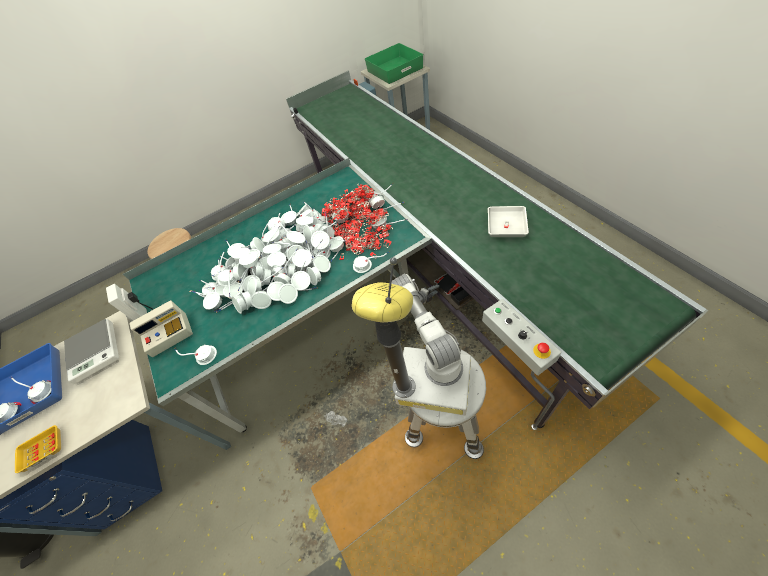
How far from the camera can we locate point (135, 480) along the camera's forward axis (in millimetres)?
1845

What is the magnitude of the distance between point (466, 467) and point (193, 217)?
2.857 metres

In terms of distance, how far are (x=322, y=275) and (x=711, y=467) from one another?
2.012m

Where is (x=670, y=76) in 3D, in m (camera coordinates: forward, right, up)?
(1.829, 1.433, 1.058)

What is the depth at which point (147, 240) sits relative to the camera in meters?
3.049

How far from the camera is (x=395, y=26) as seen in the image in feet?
9.952

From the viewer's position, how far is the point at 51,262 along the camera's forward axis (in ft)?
9.058

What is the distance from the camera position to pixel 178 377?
152.7 centimetres

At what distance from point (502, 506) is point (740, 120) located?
2.105 metres

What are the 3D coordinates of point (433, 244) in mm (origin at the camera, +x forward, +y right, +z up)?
(1794, 243, 213)

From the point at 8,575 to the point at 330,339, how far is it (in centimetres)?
200.5

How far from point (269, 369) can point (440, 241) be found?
4.518 feet

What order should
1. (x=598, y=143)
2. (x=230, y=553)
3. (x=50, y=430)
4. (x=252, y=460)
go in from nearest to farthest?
(x=50, y=430) → (x=230, y=553) → (x=252, y=460) → (x=598, y=143)

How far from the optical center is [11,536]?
1.763m

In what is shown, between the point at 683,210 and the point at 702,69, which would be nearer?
the point at 702,69

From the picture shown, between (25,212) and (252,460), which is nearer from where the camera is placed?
(252,460)

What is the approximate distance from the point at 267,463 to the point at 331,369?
2.009 feet

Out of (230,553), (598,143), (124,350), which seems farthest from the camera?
(598,143)

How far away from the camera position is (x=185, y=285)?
6.007ft

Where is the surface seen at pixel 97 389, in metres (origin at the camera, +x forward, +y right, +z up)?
(1.552, -1.216, -0.431)

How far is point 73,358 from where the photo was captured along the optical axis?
1.601m

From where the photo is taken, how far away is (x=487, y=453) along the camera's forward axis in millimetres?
1860

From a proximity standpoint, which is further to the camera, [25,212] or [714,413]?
[25,212]
